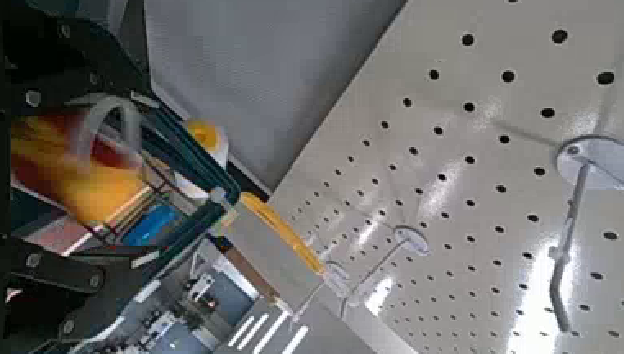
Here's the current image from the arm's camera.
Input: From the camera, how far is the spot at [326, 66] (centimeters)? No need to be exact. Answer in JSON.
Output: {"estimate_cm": 31}
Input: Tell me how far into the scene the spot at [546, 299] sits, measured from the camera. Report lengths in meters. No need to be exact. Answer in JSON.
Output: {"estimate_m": 0.28}
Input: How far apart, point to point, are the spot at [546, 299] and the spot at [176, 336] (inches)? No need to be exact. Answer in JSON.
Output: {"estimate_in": 191}
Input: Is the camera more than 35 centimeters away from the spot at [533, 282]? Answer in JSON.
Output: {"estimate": false}
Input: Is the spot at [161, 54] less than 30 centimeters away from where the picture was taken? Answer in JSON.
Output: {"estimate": false}
